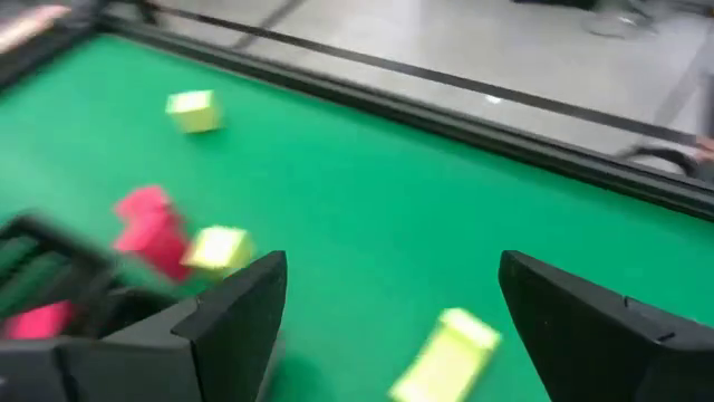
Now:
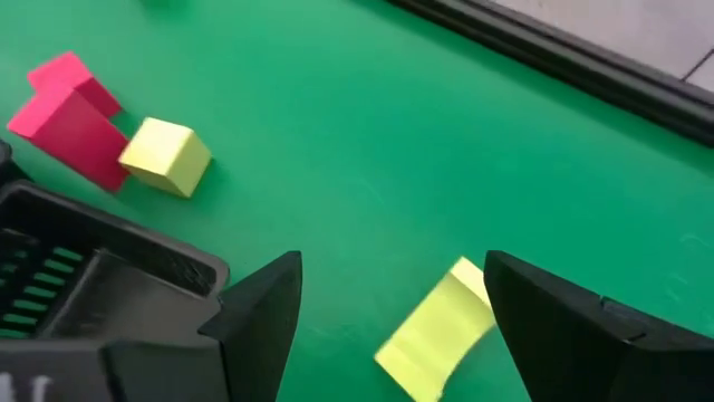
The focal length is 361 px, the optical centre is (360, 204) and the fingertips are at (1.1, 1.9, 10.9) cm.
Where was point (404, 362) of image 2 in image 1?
[413, 395]
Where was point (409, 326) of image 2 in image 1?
[416, 367]
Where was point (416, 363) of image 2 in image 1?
[424, 396]
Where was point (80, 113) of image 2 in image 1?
[162, 230]
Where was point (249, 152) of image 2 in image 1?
[287, 243]
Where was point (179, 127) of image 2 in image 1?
[237, 230]
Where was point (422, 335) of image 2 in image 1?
[427, 373]
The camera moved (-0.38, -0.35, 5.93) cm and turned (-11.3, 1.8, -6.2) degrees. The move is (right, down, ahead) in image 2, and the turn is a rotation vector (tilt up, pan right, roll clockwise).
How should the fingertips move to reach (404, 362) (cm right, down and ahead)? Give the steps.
Match in image 1: (413, 395)
Lens distortion: small
Corrected for the turn = (413, 395) rotated by (11.3, -1.8, 6.2) degrees = (382, 315)
Shift in y = 315 - 362 = -47 px
Pixels from centre = 315 - 204 = 111 px
Depth = (focal length × move down - pixels from centre × move ahead) / shift = (361 × (-0.35) - 111 × 5.93) / (-47) = (-126.35 - 658.23) / (-47) = -784.58 / (-47) = 16.7 cm
Right of the camera = (x - centre x) × depth / focal length = (404 - 360) × 16.7 / 361 = 2.0 cm
Down from the camera = (y - centre y) × depth / focal length = (362 - 204) × 16.7 / 361 = 7.3 cm
Offset = (right, down, depth) - fingertips = (2.0, 7.3, 16.7) - (1.1, 1.9, 10.9) = (0.9, 5.4, 5.8) cm
Between the fingers? no
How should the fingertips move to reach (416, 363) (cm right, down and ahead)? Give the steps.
Match in image 1: (424, 396)
Lens distortion: small
Corrected for the turn = (424, 396) rotated by (11.3, -1.8, 6.2) degrees = (392, 316)
Shift in y = 316 - 363 = -47 px
Pixels from centre = 316 - 204 = 112 px
Depth = (focal length × move down - pixels from centre × move ahead) / shift = (361 × (-0.35) - 112 × 5.93) / (-47) = (-126.35 - 664.16) / (-47) = -790.51 / (-47) = 16.8 cm
Right of the camera = (x - centre x) × depth / focal length = (416 - 360) × 16.8 / 361 = 2.6 cm
Down from the camera = (y - centre y) × depth / focal length = (363 - 204) × 16.8 / 361 = 7.4 cm
Offset = (right, down, depth) - fingertips = (2.6, 7.4, 16.8) - (1.1, 1.9, 10.9) = (1.5, 5.5, 5.9) cm
Between the fingers? no
